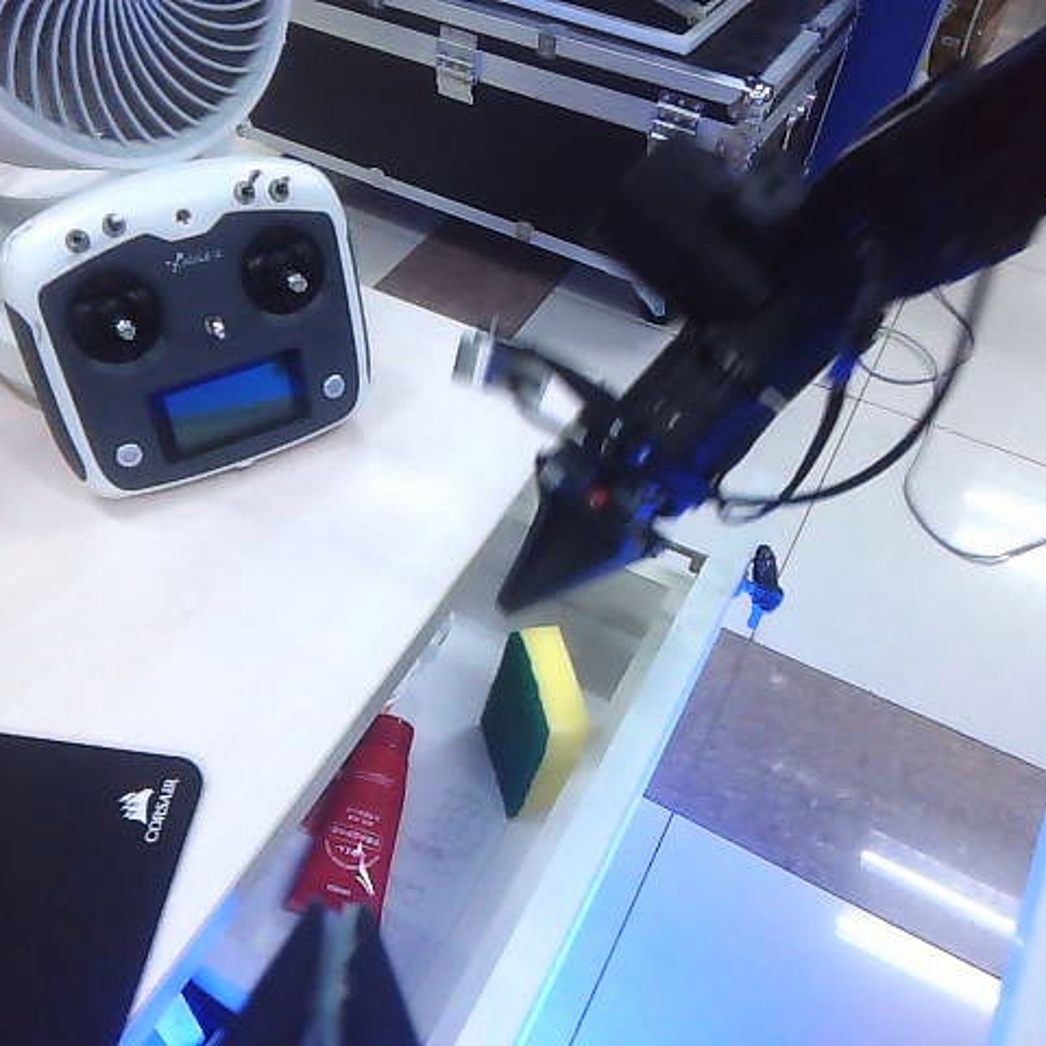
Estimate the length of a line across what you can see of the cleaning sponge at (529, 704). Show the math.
Real size ≈ 9.2 cm
Edge pixels: (510, 640), (557, 796)
Apparent size = √((557 - 510)² + (796 - 640)²) = 163 px
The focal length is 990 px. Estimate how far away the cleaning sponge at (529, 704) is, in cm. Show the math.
Depth = focal length · real size / apparent size = 990 · 9.2 / 163 = 55.9 cm
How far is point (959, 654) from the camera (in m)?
1.435
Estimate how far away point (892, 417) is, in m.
1.786
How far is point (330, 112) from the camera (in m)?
2.031
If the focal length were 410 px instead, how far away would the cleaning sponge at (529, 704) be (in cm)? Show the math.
Depth = focal length · real size / apparent size = 410 · 9.2 / 163 = 23.1 cm
